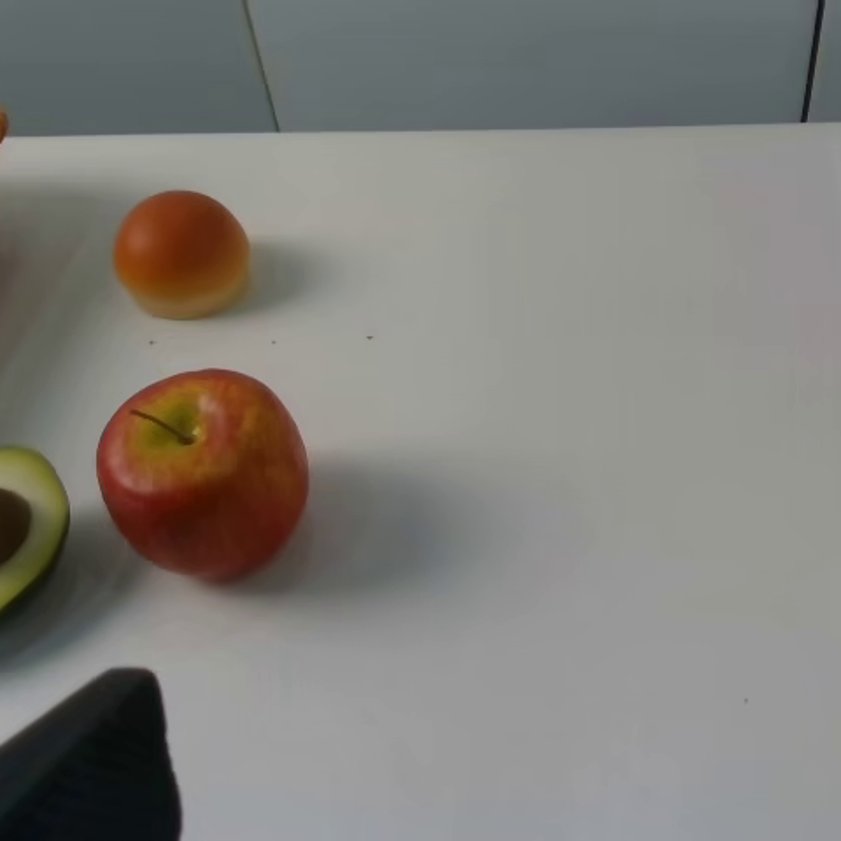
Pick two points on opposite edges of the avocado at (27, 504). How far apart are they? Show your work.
True size ≈ 5.8 cm
Edge pixels: (27, 449), (27, 596)
Size in pixels = 596 - 449 = 147 px
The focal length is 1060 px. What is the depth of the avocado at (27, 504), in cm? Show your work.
Distance from the camera = focal length * true size / size in pixels = 1060 * 5.8 / 147 = 41.8 cm
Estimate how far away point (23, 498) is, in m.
0.421
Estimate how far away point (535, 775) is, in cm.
37.8
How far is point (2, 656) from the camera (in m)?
0.419
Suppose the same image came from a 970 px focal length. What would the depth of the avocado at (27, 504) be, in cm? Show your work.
Distance from the camera = focal length * true size / size in pixels = 970 * 5.8 / 147 = 38.3 cm
